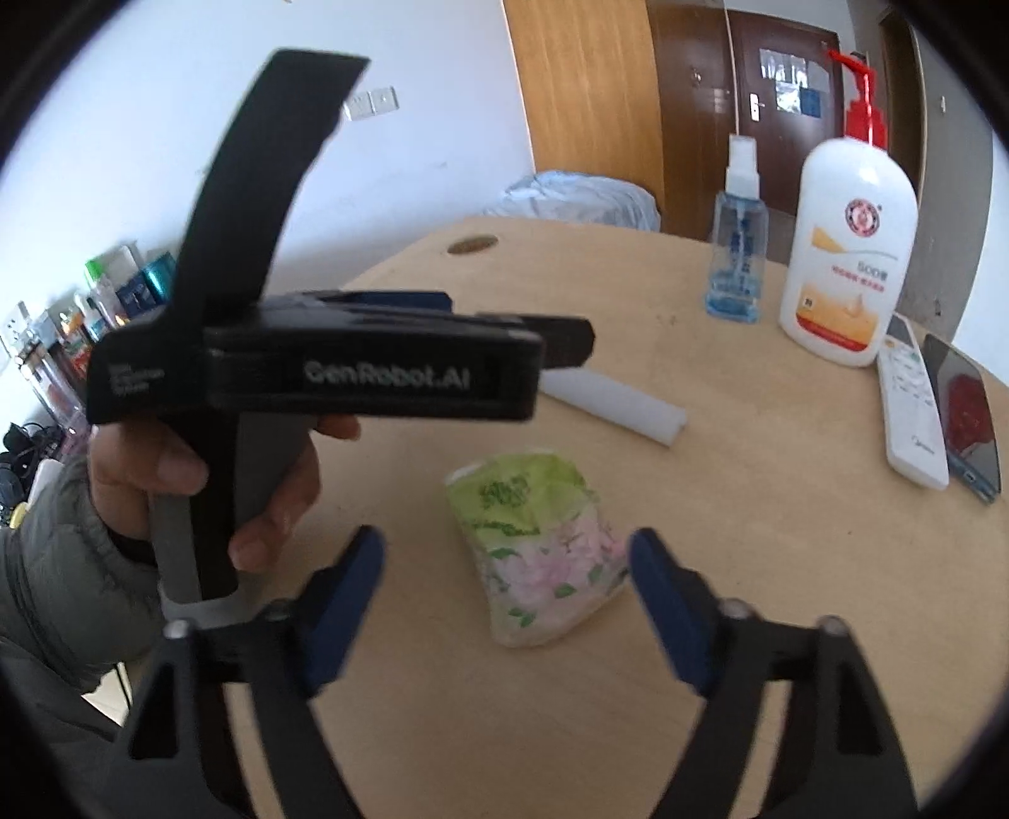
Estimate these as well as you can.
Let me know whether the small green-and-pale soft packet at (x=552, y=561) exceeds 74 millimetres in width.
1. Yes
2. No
2
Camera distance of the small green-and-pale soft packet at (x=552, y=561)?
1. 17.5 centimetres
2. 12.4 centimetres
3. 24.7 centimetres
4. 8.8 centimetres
2
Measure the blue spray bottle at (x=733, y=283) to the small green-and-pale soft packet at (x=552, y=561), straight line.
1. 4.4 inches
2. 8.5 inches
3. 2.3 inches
2
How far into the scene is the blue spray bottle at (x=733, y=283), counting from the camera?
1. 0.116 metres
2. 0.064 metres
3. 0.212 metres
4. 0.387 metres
3
